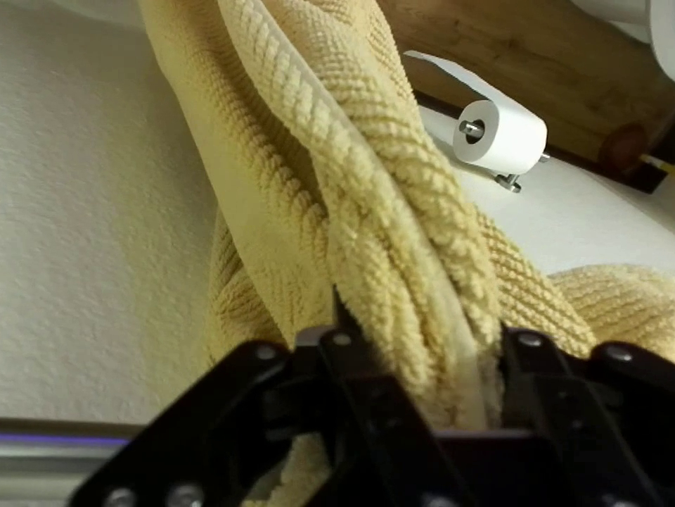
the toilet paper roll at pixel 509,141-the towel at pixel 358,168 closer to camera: The towel.
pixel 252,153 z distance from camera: 18.3 cm.
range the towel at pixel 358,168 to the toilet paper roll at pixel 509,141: 70.0 cm.
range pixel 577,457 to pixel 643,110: 161.7 cm.
